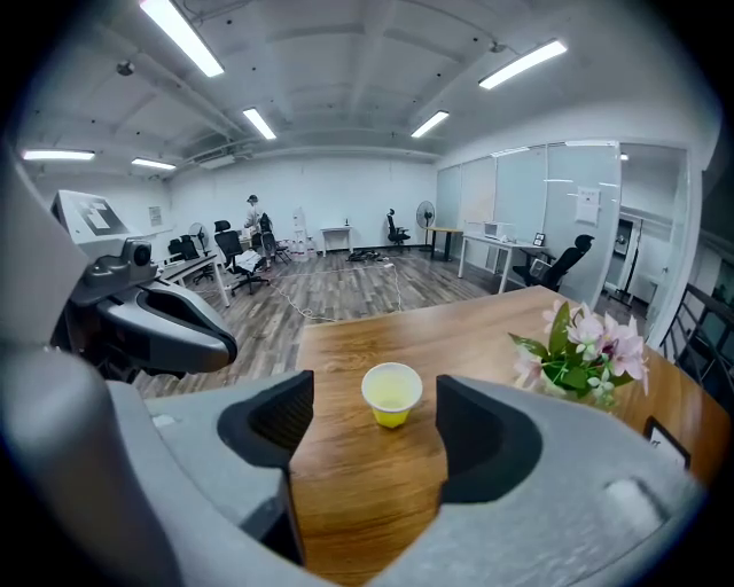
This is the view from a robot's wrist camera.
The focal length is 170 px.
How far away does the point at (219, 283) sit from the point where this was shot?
1.886 metres.

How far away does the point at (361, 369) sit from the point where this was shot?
0.313 metres.

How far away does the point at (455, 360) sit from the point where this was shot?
0.317 metres.

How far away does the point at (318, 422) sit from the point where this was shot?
0.215 metres.

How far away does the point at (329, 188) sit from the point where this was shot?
4.277 metres.

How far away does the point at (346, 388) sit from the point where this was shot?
0.275 metres.

